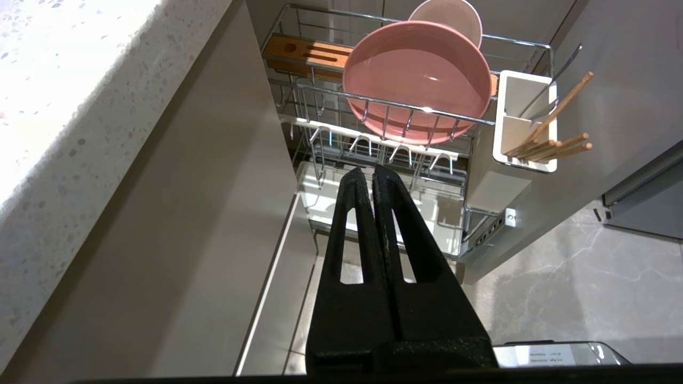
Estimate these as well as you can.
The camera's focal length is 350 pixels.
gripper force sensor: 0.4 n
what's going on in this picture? a black gripper points toward a wire dish rack holding pink dishes and a white utensil holder, beside a speckled countertop.
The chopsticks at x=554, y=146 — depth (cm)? 39.4
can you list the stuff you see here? dish rack, pink dishes, wooden sticks, white holder, countertop, gripper
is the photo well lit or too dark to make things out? it's lit well enough to see things clearly, though the counter's corner is very bright.
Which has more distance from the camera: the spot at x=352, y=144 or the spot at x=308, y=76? spot at x=352, y=144
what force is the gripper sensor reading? 0.4 n
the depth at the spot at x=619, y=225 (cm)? 101.3
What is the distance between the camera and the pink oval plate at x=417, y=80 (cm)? 49.2
